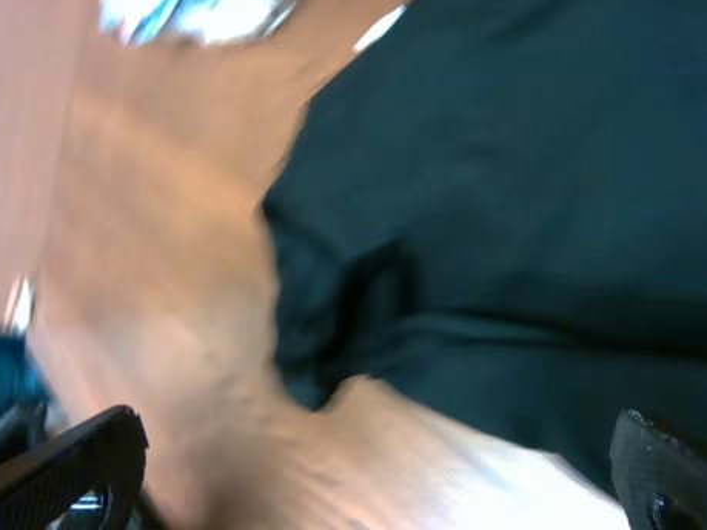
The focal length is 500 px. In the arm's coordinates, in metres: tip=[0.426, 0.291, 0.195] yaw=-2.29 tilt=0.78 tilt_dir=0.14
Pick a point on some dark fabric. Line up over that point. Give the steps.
Dark fabric: pixel (569, 207)
Where the gripper would land: (612, 335)
Offset right in the image: about -0.022 m
Offset up in the image: about 0.067 m
Image right, in the arm's axes = (cos(yaw), sin(yaw)) = (cos(-2.29), sin(-2.29)) = (-0.659, -0.752)
Image up, in the arm's axes = (-sin(yaw), cos(yaw)) = (0.752, -0.659)
Move = offset right * image right + offset up * image up = -0.022 * (-0.659, -0.752) + 0.067 * (0.752, -0.659) = (0.065, -0.028) m
Target = tip + move = (0.426, 0.291) + (0.065, -0.028) = (0.491, 0.263) m
Length of the move = sqrt(0.065^2 + (-0.028)^2) = 0.071 m
Lined up before the move (within 0.02 m)? 0.071 >= 0.02, so no
